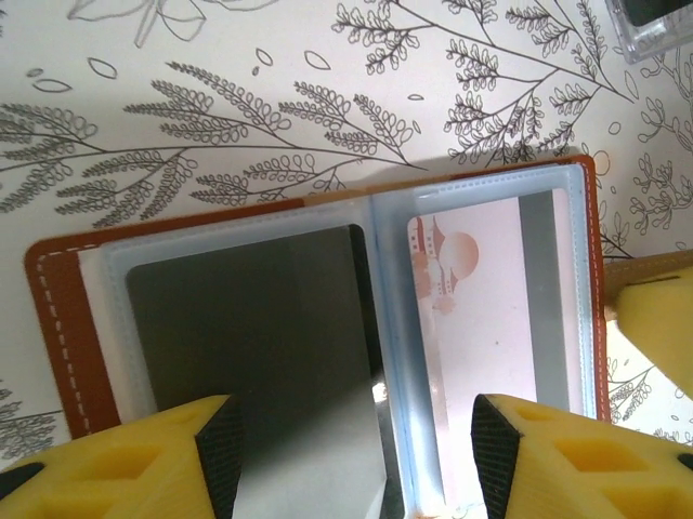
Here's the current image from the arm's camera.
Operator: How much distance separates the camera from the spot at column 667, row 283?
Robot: around 12.5 centimeters
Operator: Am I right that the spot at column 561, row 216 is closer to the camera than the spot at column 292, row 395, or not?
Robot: no
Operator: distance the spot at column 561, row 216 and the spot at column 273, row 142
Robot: around 8.8 centimeters
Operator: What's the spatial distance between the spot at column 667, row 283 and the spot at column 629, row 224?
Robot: around 4.0 centimeters
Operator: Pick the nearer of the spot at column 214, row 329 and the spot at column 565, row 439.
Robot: the spot at column 565, row 439
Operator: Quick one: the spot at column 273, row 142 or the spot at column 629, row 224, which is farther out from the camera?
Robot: the spot at column 629, row 224
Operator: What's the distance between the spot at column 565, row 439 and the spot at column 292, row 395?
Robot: around 5.9 centimeters
